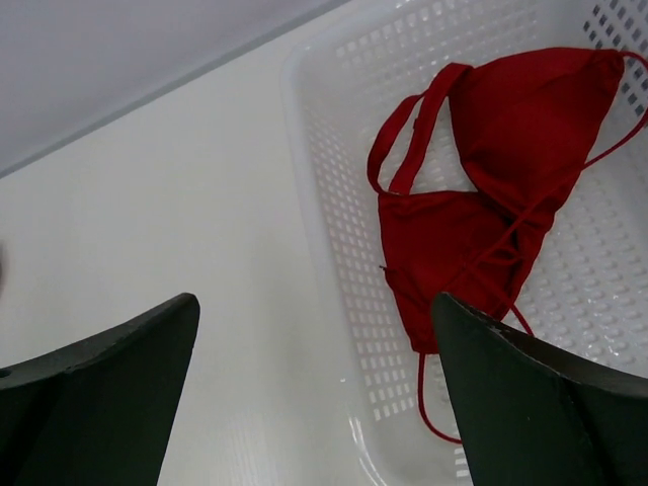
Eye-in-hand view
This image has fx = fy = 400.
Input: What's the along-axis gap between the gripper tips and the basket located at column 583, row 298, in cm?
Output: Looks like 8.0 centimeters.
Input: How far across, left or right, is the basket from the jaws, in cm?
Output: Probably 20.1 centimeters to the right.
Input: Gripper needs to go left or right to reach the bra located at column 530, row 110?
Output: The bra? right.
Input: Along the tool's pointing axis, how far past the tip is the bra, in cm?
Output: Approximately 19.0 centimeters.
